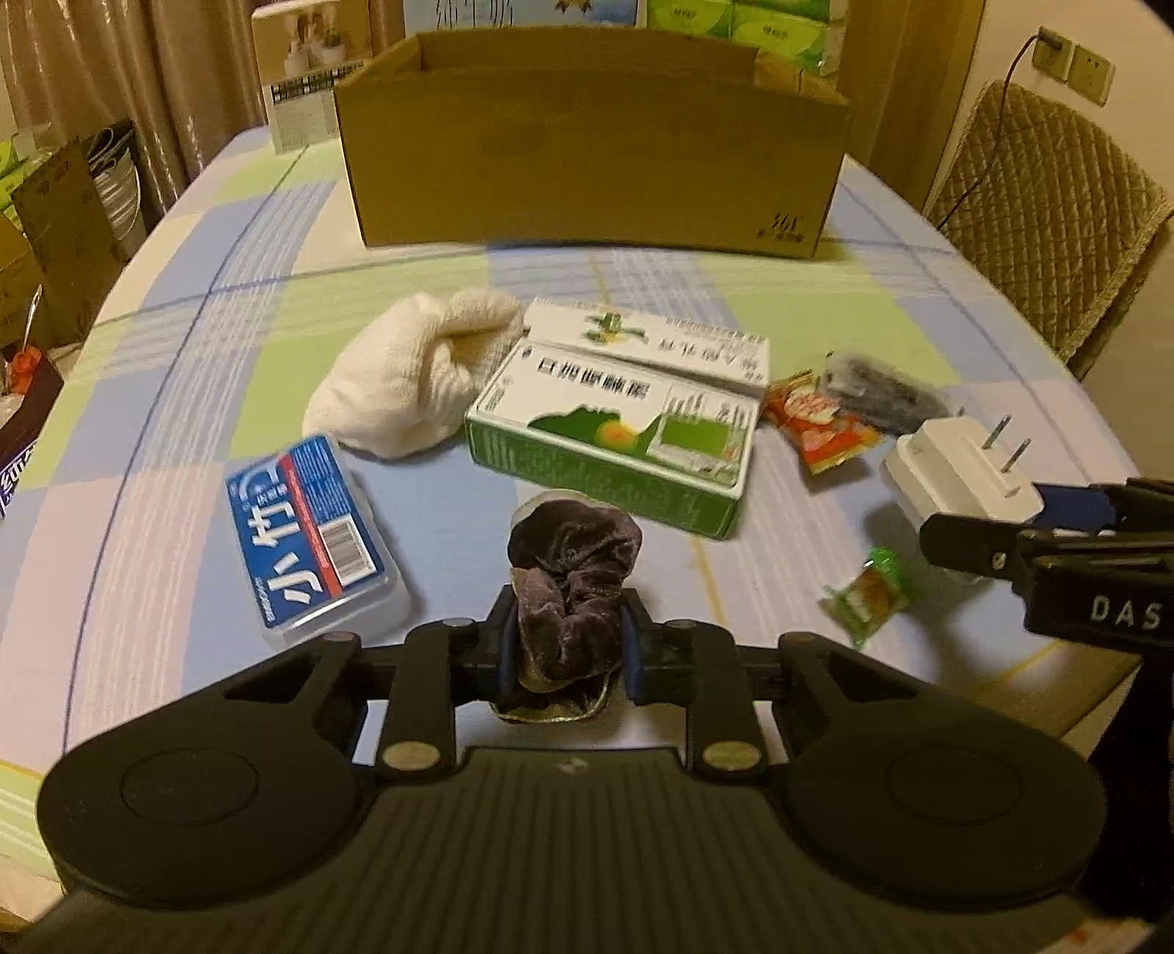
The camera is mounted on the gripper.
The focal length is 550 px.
Does a band rising from the image's bottom edge touch the dark purple velvet scrunchie before it touches the red snack packet near (817, 423)? Answer: yes
Pulled directly away from the camera, would the dark packet near (882, 392) lead the way ahead of the dark purple velvet scrunchie? Answer: yes
If the robot was trying to centre the red snack packet near (817, 423), did its aim overshoot to the right? Answer: no
To close the gap between the dark purple velvet scrunchie and the green candy near (869, 594) by moving only the green candy near (869, 594), which way should the arm slide it in the image, right or left? Answer: left
Imagine arms parked at each side of the frame. Which arm, right or left, would need to stretch less to reach the blue plastic case near (313, 533)? Answer: left
